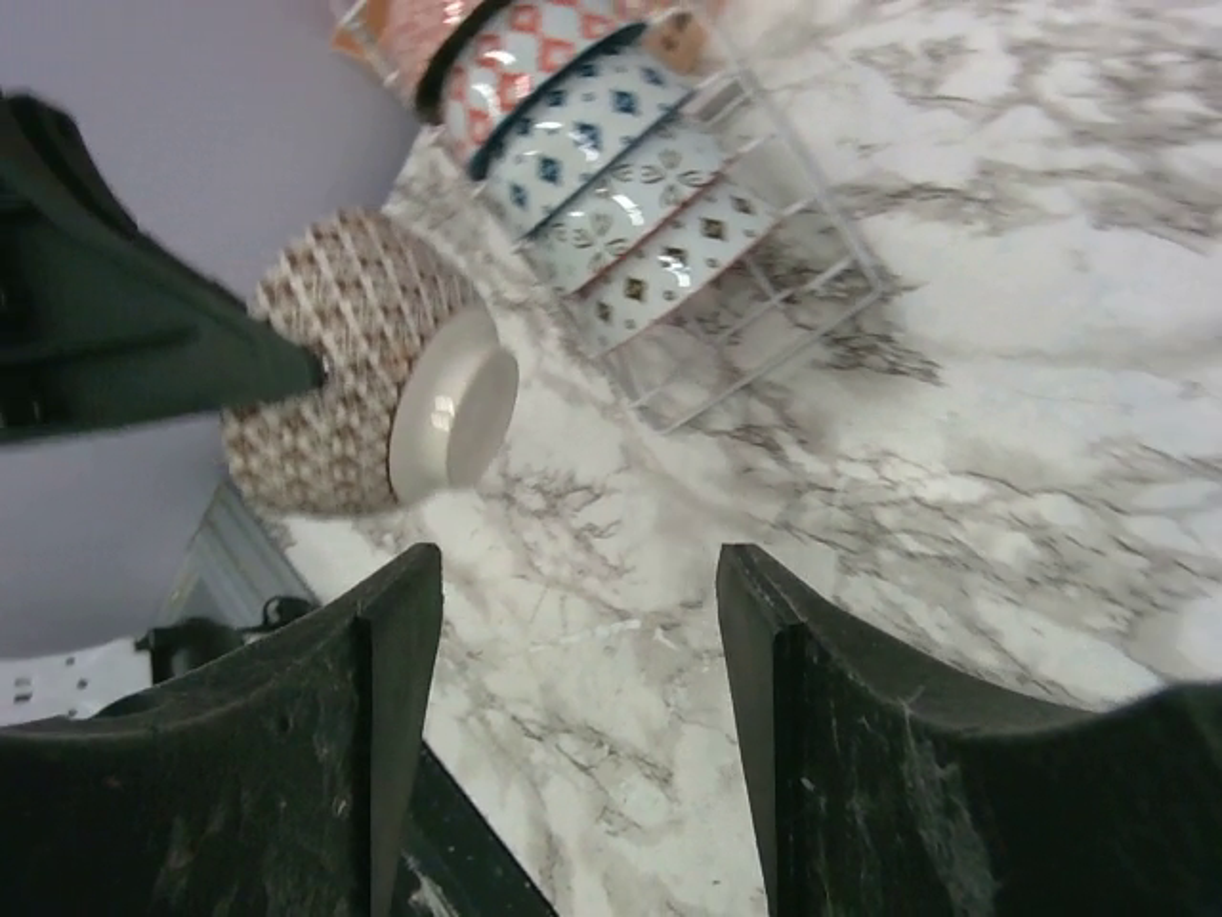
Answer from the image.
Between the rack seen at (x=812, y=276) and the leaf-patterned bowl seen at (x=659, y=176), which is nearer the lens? The leaf-patterned bowl
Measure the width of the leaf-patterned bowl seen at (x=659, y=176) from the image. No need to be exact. About 0.03m
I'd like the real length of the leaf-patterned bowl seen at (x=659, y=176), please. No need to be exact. About 0.10m
